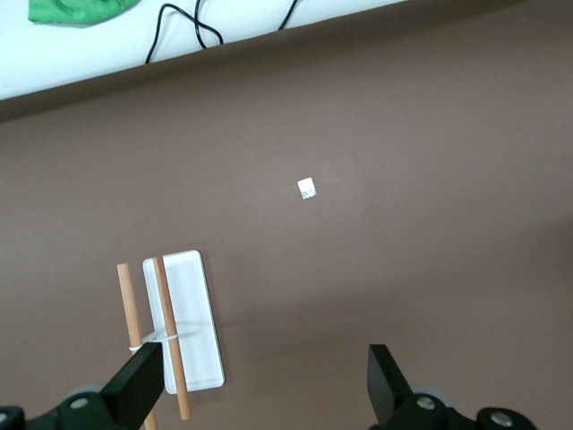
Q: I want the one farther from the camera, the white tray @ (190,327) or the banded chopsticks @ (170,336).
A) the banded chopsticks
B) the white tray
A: B) the white tray
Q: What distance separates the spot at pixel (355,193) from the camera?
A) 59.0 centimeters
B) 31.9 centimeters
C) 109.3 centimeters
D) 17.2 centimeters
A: A) 59.0 centimeters
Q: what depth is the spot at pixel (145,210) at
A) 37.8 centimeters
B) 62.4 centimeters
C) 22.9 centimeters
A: B) 62.4 centimeters
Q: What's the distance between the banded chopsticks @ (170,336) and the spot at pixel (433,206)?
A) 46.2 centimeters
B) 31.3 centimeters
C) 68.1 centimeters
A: A) 46.2 centimeters
